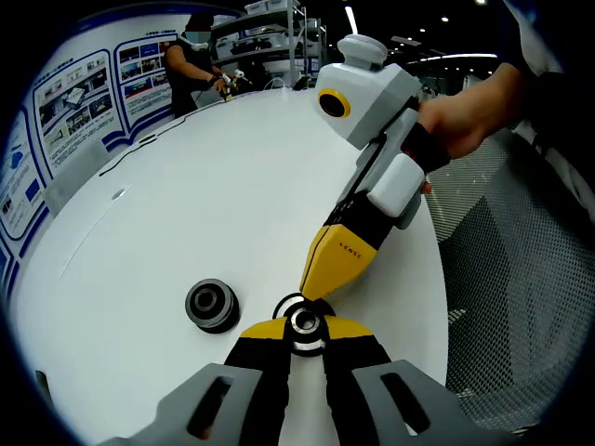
**Question:** depth of pixel (x=307, y=170)
(in metres) No need to be exact. Answer in a sentence.
**Answer:** The depth is 0.29 m.

**Question:** I'm wondering how far the small metal wheel at pixel (x=305, y=323) is from pixel (x=161, y=125). (in metres) No need to be exact. Tell me briefly.
**Answer:** ~2.61 m

**Question:** Check which of pixel (x=197, y=243) and the small metal wheel at pixel (x=305, y=323) is farther from the camera. Answer in a sentence.
**Answer:** That's pixel (x=197, y=243).

**Question:** Quick sanity check: pixel (x=153, y=277) more than 0.092 m out from the camera? Yes or no?
**Answer:** yes

**Question:** For this image, determine the depth of pixel (x=366, y=264). (in metres) No need to be exact. Answer in a sentence.
**Answer:** It's roughly 0.10 m from the lens.

**Question:** Can you tell if pixel (x=161, y=125) is closer to the camera than pixel (x=294, y=203)? Yes or no?
**Answer:** no

